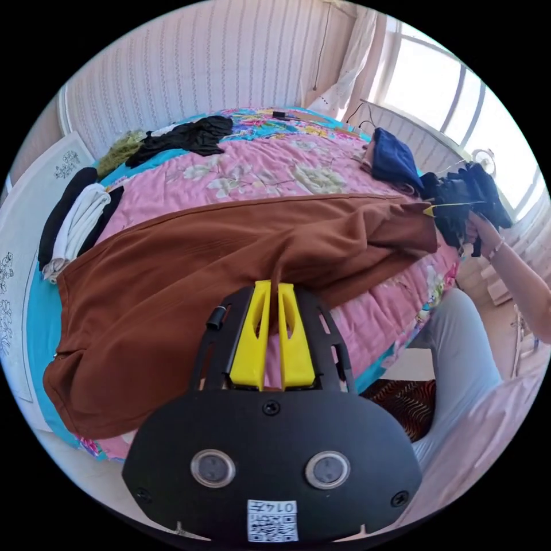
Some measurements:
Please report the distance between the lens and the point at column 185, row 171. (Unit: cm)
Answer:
~40.1 centimetres
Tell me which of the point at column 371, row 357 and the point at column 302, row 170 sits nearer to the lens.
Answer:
the point at column 371, row 357
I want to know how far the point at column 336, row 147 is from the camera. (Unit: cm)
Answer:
~57.4 centimetres
